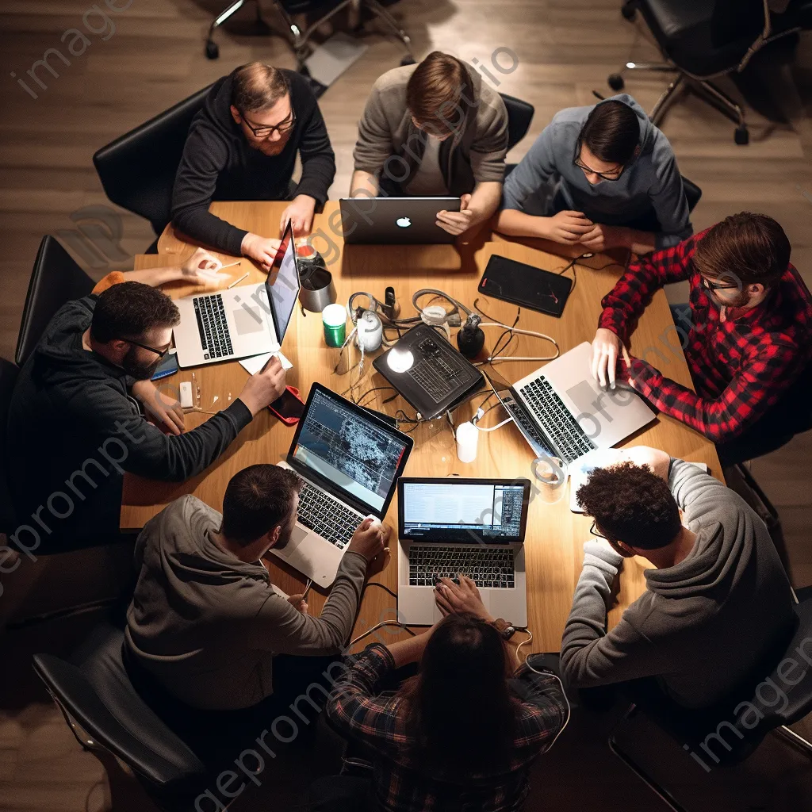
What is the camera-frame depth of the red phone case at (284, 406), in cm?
241.0
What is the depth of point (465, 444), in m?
2.268
